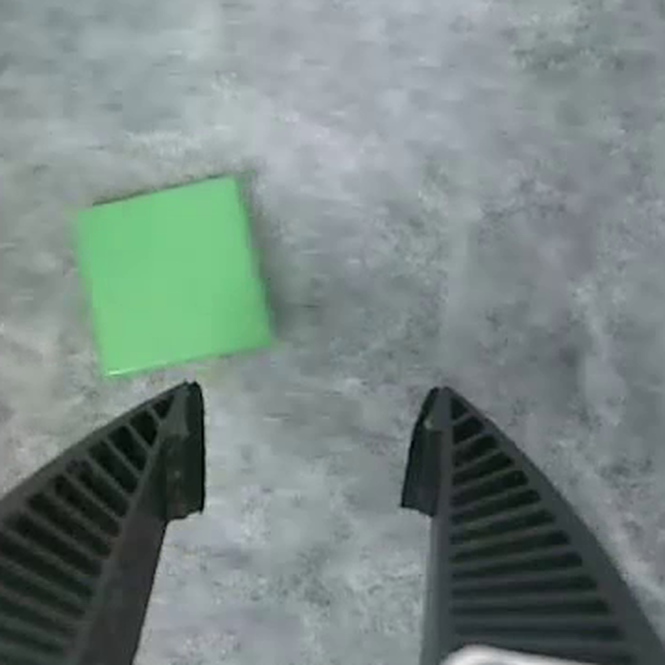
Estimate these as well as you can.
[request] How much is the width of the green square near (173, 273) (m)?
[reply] about 0.038 m
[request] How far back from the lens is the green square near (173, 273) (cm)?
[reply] about 17.7 cm
